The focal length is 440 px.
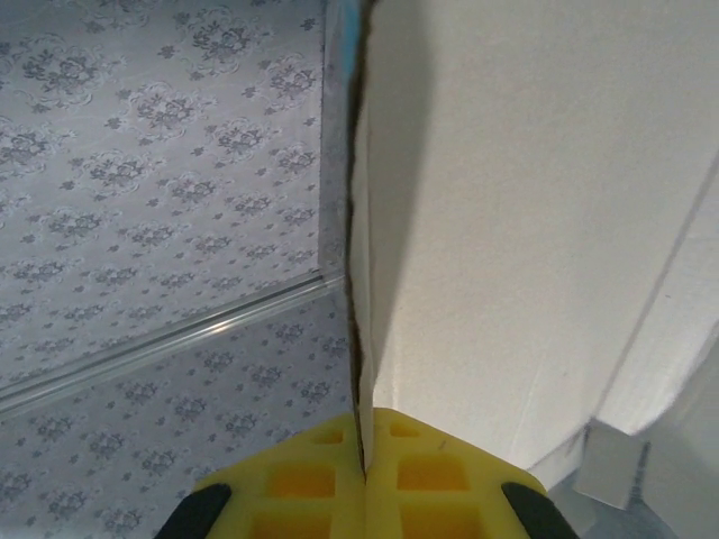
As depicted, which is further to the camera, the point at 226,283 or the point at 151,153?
the point at 226,283

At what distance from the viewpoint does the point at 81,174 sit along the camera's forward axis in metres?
0.431

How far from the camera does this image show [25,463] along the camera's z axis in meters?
0.649

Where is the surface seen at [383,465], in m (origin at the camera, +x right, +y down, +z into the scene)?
(0.004, 0.031, 0.069)

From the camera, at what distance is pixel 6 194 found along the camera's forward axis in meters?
0.412

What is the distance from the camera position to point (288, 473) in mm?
71

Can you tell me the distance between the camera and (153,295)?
0.650 m

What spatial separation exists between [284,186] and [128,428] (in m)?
0.458

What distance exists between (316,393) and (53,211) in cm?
46.3

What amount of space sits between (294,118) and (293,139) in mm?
31

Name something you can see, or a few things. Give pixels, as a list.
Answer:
- paper box (539,225)

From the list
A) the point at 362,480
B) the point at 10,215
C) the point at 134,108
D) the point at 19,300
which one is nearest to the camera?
the point at 362,480

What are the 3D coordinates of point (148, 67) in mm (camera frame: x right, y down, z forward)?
(-184, -175, 376)

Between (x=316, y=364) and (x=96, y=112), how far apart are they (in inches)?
20.07

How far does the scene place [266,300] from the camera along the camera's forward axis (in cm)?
79.5

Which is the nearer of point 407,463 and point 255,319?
point 407,463

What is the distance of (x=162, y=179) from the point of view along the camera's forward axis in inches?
18.93

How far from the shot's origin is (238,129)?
0.473 metres
